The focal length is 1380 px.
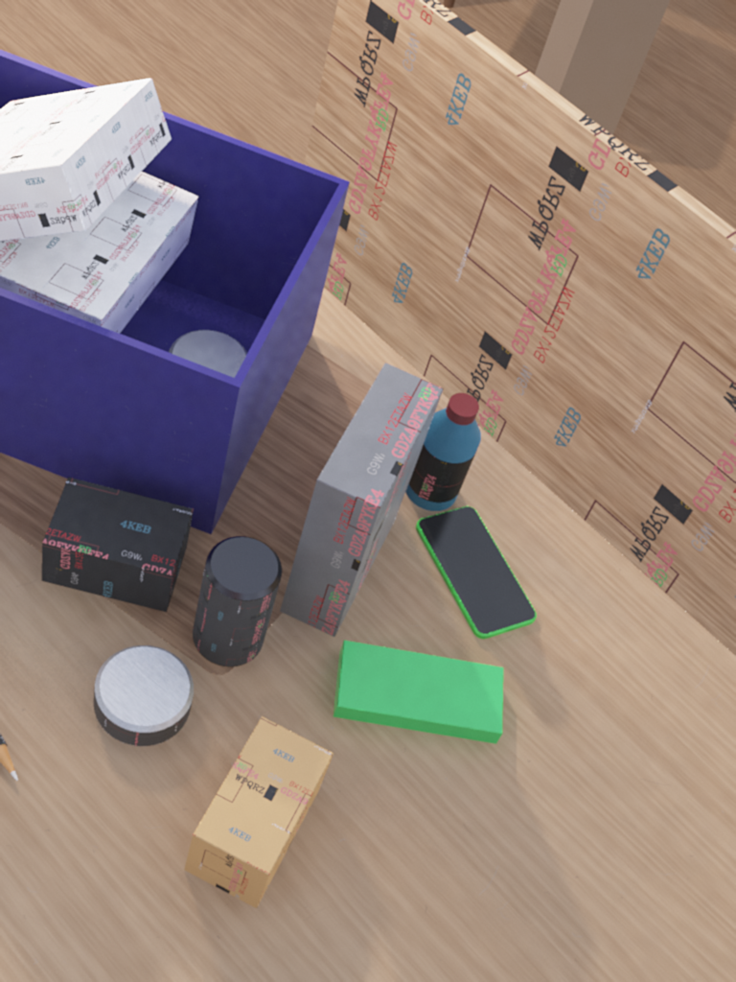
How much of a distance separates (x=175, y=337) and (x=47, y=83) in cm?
28.6

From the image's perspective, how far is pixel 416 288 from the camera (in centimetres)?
190.5

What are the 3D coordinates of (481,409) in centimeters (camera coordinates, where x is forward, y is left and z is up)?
(193.2, -15.9, 11.3)

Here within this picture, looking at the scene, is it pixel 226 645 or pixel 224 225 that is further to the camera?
pixel 224 225

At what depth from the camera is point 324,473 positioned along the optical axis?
1.15 meters

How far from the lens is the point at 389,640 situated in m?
1.31

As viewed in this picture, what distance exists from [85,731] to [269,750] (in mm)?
173

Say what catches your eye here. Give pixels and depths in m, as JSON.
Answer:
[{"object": "can", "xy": [143, 695], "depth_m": 1.189}]

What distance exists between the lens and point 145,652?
121.4 centimetres

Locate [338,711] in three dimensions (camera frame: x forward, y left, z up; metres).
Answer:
(1.242, 0.026, -0.198)

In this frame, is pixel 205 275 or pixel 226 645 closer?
pixel 226 645

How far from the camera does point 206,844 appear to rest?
3.559ft

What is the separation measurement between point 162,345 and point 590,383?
573 mm

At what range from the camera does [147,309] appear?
4.922ft

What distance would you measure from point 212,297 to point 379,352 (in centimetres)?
19.5

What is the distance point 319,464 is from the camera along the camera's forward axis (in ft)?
4.67

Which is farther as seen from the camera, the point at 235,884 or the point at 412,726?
the point at 412,726

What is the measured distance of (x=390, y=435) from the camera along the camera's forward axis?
1189 millimetres
